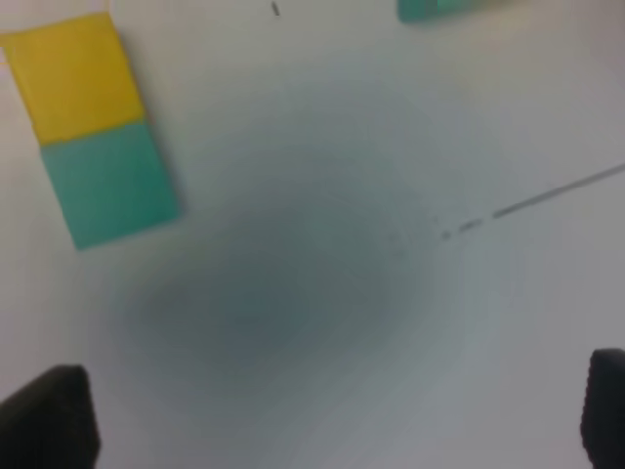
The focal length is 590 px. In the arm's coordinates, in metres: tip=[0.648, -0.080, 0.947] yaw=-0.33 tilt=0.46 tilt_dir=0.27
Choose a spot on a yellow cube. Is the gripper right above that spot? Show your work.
Yellow cube: at (70, 67)
Where the gripper would land: (160, 245)
Error right in the image ≈ -0.039 m
Error up in the image ≈ 0.077 m
Image right, in the arm's axes = (cos(yaw), sin(yaw)) = (cos(-0.33), sin(-0.33)) = (0.946, -0.324)
Image up, in the arm's axes = (-sin(yaw), cos(yaw)) = (0.324, 0.946)
Move = error right × image right + error up × image up = -0.039 × (0.946, -0.324) + 0.077 × (0.324, 0.946) = (-0.012, 0.085) m
New position = tip + move = (0.648, -0.080) + (-0.012, 0.085) = (0.636, 0.005) m
Distance to move = √((-0.012)² + 0.085²) = 0.086 m
Lined up (within 0.02 m)? 0.086 ≥ 0.02, so no
